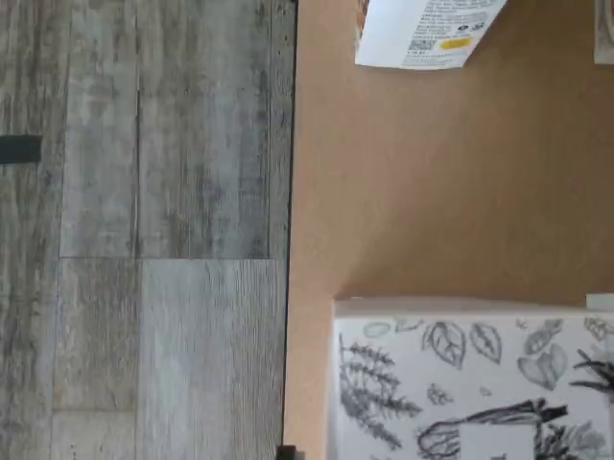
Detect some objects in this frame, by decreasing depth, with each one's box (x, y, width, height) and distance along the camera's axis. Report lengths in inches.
- white box with leaf drawings: [355, 0, 152, 70], 10.4 in
- white box with leaf drawings: [327, 298, 287, 162], 4.7 in

